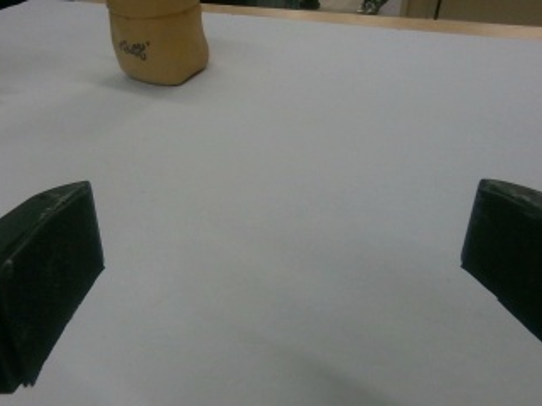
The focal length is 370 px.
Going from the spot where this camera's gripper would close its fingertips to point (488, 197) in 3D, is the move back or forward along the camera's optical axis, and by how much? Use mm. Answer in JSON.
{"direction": "back", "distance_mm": 30}

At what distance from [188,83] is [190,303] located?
22.4cm

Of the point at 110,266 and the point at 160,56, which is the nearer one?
the point at 110,266

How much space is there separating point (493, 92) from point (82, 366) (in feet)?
0.987

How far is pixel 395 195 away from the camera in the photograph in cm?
19.8

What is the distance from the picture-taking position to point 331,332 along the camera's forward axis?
5.76 inches

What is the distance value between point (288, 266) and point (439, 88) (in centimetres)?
19.4

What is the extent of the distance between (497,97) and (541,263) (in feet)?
0.757

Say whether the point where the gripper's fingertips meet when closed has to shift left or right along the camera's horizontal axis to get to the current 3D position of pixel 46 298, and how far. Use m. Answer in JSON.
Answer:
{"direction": "left", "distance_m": 0.045}

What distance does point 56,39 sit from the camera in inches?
17.40

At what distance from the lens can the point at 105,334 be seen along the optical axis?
153 millimetres

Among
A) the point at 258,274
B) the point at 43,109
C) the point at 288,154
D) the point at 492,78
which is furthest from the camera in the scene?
the point at 43,109

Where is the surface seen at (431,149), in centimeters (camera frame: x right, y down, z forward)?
(9.6, -3.2, 22.5)

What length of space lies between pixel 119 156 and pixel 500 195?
0.749 ft

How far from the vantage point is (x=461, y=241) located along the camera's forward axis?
0.566 ft

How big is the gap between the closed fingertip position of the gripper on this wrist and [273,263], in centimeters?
6.5

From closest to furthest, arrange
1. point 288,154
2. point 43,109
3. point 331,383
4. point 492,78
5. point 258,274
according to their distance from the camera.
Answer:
point 331,383
point 258,274
point 288,154
point 492,78
point 43,109

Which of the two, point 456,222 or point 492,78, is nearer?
point 456,222

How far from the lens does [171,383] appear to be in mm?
137

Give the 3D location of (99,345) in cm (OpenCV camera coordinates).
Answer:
(-7.2, 6.0, 14.9)

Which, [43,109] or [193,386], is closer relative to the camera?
[193,386]

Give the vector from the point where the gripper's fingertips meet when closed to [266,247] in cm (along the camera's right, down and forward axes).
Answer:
(-0.6, 1.5, 6.7)

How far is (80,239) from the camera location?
7.7 centimetres

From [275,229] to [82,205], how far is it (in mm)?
119

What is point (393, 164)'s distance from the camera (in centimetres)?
21.7

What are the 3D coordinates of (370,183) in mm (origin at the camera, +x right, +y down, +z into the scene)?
(55, -11, 207)

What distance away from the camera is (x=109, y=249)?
18.7cm
